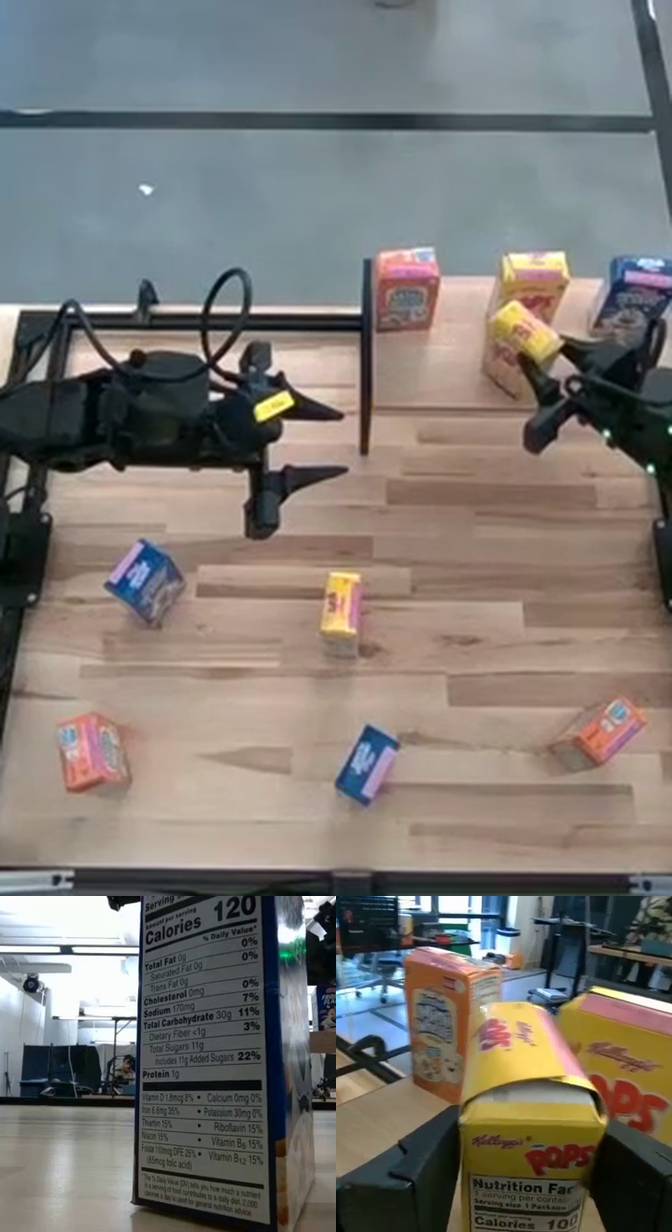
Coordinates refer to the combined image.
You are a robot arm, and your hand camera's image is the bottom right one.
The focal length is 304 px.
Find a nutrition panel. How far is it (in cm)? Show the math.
Position in the image: (524, 1203)
Endpoints: (468, 1203), (583, 1203)
Span in pixels = 583 - 468 = 115 px
Real span ≈ 3.4 cm
Depth = focal length · real span / span in pixels = 304 · 3.4 / 115 = 9.0 cm
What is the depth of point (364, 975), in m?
3.524
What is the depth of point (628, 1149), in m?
0.070
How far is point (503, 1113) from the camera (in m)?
0.079
